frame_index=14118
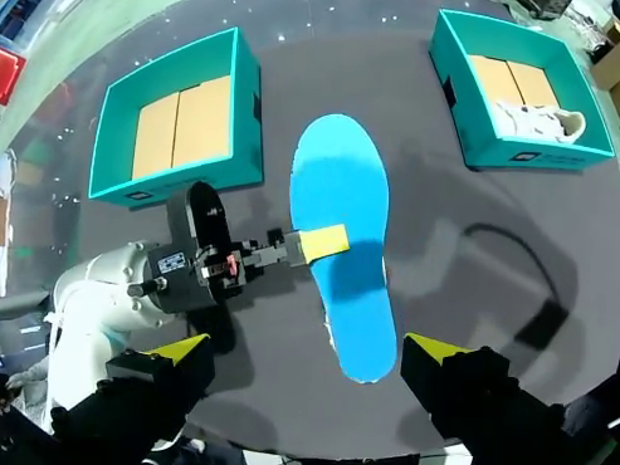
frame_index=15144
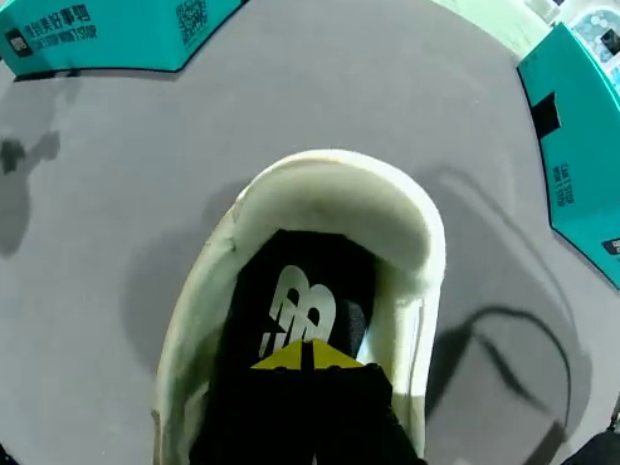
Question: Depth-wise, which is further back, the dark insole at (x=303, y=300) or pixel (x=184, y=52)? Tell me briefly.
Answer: The farther one is pixel (x=184, y=52).

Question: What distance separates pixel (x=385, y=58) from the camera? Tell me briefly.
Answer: Around 215 mm.

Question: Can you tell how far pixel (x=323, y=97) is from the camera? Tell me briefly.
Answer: Close to 191 mm.

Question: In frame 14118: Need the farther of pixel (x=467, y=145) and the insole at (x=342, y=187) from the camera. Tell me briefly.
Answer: Pixel (x=467, y=145) sits farther back.

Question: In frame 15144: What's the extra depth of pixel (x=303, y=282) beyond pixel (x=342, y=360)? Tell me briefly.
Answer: The gap is 28 mm.

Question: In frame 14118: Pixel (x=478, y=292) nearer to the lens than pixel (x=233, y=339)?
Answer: yes

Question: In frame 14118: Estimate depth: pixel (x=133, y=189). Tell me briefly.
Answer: Close to 429 mm.

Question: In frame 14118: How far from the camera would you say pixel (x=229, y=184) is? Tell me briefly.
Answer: Estimated at 496 mm.

